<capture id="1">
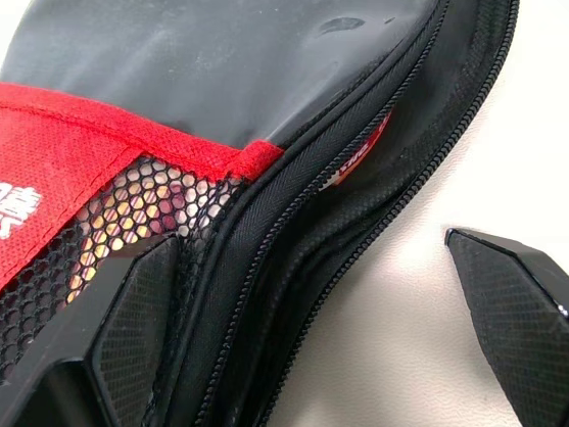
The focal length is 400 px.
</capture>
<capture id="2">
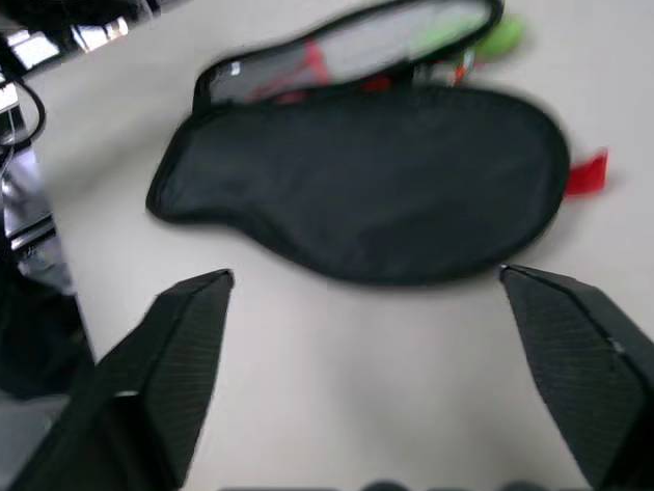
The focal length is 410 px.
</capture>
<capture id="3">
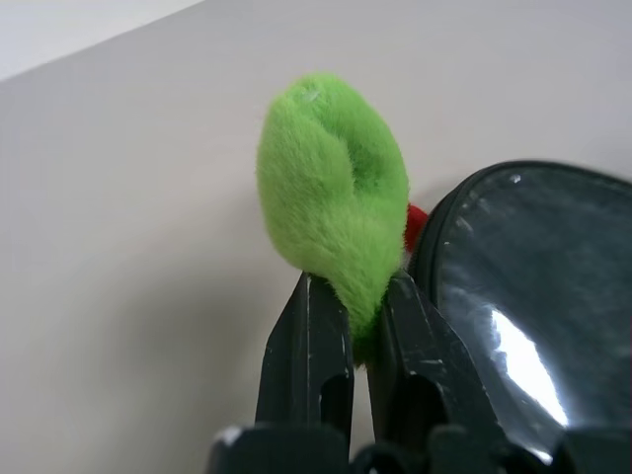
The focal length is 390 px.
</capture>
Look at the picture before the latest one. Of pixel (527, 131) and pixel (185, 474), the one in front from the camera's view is pixel (185, 474).
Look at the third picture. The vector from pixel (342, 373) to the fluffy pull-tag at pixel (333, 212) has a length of 31 millimeters.
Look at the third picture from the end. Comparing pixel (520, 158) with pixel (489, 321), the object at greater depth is pixel (520, 158).
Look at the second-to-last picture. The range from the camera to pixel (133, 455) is 60 millimeters.
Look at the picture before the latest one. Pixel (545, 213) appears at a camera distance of 198 millimeters.
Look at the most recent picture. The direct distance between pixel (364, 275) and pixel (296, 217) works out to 18 millimeters.
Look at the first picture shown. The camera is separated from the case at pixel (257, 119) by 105 millimeters.
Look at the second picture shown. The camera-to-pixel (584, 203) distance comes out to 209 millimeters.
